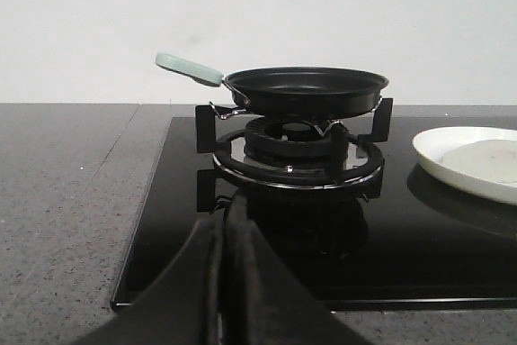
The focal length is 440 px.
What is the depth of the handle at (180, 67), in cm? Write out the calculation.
Physical size ≈ 6.0 cm
Edge pixels: (156, 59), (221, 81)
Apparent size = √((221 − 156)² + (81 − 59)²) = 69 px
Distance from the camera = focal length × physical size / apparent size = 440 × 6.0 / 69 = 38.3 cm
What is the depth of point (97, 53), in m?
0.69
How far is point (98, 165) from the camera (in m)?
0.47
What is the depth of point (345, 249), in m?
0.31
